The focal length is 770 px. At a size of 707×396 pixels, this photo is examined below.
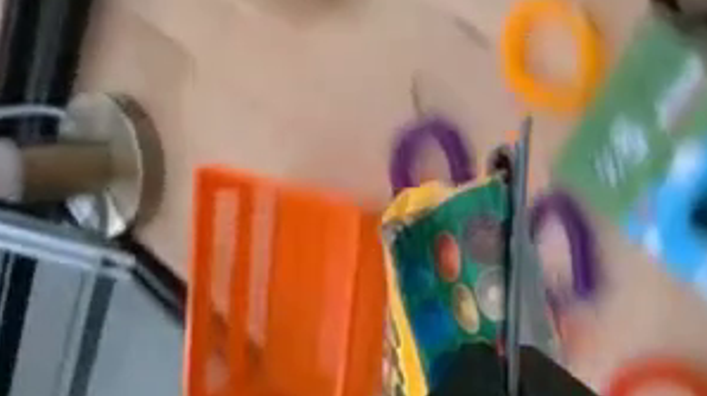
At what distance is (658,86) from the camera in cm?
28.6

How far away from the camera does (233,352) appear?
1.487 ft

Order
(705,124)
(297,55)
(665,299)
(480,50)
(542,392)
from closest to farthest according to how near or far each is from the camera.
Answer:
(542,392) → (705,124) → (665,299) → (480,50) → (297,55)

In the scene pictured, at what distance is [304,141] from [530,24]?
14.9 centimetres

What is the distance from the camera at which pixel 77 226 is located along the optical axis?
0.56 m

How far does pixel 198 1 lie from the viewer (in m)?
0.48

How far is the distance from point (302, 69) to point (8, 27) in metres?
0.26

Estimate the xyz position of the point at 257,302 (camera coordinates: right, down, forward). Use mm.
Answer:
(-55, 61, 456)

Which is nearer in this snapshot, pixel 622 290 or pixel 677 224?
pixel 677 224

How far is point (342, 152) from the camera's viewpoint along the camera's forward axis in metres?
0.42

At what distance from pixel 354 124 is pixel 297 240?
0.250 feet

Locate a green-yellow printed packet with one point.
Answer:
(451, 302)

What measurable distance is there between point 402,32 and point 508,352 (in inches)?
12.25

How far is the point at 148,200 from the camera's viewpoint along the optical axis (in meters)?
0.52

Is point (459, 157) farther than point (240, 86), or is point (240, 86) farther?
point (240, 86)

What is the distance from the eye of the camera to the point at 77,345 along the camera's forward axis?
6.994 feet

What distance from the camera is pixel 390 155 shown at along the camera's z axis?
39.0 centimetres

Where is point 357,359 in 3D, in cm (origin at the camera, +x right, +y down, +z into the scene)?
(0.2, 7.9, 37.4)
